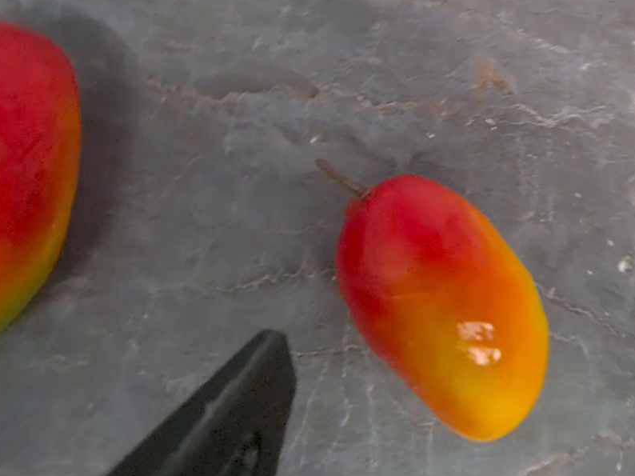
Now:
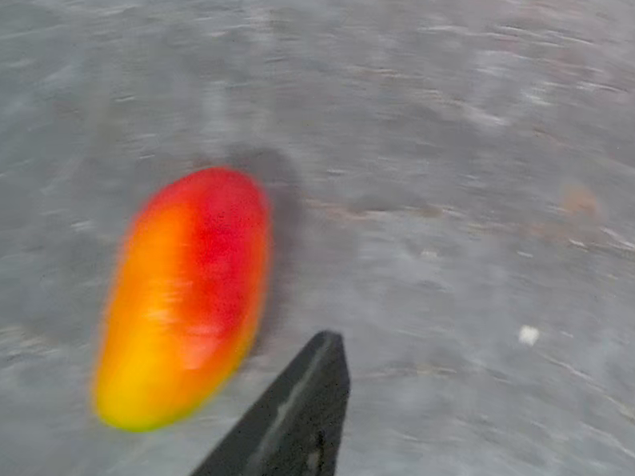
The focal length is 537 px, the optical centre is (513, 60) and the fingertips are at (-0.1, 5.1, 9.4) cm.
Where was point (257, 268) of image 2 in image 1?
[61, 153]
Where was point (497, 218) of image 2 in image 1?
[394, 97]
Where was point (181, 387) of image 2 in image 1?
out of view
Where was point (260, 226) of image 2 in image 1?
[63, 99]
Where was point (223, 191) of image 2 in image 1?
out of view
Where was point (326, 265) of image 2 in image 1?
[171, 160]
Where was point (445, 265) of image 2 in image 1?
[332, 151]
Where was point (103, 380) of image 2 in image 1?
out of view
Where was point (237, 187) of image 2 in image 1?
[25, 50]
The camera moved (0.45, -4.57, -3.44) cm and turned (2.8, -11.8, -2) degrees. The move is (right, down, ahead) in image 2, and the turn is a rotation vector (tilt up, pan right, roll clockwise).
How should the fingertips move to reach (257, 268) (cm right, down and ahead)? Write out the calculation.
In image 1: (61, 153)
Lens distortion: small, but non-square pixels can throw off triangulation
Depth by eye ~ 20.1 cm
Right of the camera ~ -9.6 cm
Down from the camera ~ 7.3 cm
Offset = (right, down, depth) - fingertips = (-9.6, 7.3, 20.1) - (-0.1, 5.1, 9.4) = (-9.5, 2.2, 10.7) cm
Between the fingers? no
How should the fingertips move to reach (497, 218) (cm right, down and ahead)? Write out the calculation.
In image 1: (394, 97)
Lens distortion: small, but non-square pixels can throw off triangulation
Depth by eye ~ 25.1 cm
Right of the camera ~ -0.7 cm
Down from the camera ~ 6.9 cm
Offset = (right, down, depth) - fingertips = (-0.7, 6.9, 25.1) - (-0.1, 5.1, 9.4) = (-0.6, 1.8, 15.7) cm
Between the fingers? no
